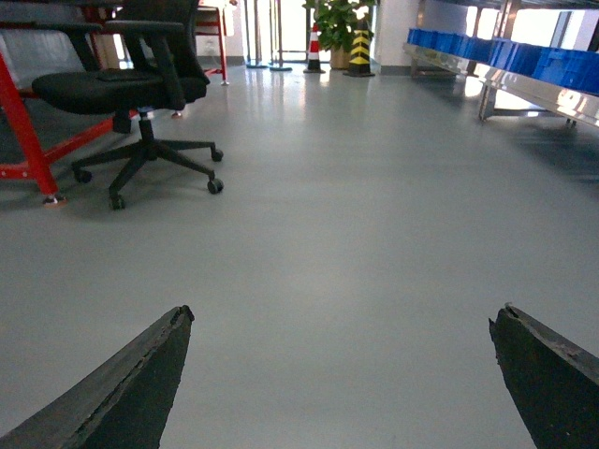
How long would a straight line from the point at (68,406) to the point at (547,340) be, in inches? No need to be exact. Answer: About 4 inches, straight-line.
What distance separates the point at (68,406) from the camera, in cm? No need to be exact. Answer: Estimated at 7 centimetres.
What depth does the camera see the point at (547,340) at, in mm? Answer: Approximately 81 millimetres.
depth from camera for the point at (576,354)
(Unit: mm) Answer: 77 millimetres.
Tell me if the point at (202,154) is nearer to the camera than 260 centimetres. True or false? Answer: true
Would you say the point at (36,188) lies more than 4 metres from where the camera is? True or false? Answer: false
